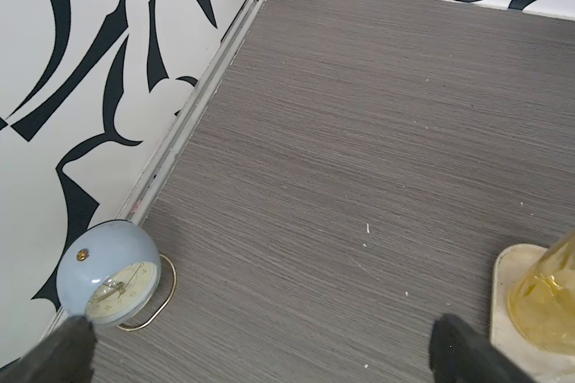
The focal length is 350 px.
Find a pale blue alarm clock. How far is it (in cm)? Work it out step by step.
Location: (107, 271)
Endpoints: (77, 238), (139, 310)
Span in the image = √((139 - 77)² + (310 - 238)²) = 95 px
True span ≈ 8.5 cm
Distance from the camera = focal length × true span / span in the image = 350 × 8.5 / 95 = 31.3 cm
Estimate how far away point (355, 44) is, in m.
0.517
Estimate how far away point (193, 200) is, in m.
0.416
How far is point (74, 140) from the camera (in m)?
0.382
